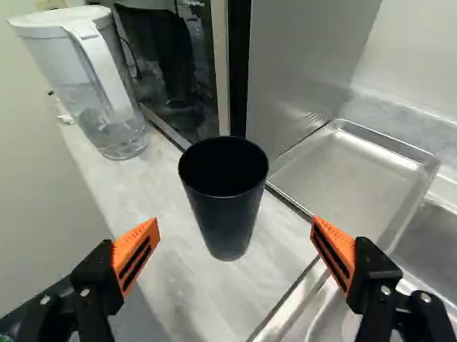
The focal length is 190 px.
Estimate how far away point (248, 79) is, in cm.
21.9
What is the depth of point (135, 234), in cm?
14.7
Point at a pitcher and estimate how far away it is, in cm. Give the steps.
Pixel: (88, 77)
Endpoints: (58, 97), (120, 56)
Span in pixels = sqrt((120 - 58)^2 + (97 - 56)^2) = 74 px
True span ≈ 12.4 cm
Distance = focal length * true span / span in pixels = 190 * 12.4 / 74 = 31.8 cm
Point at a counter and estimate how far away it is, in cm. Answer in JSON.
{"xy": [157, 190], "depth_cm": 38.0}
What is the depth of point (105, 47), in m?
0.248
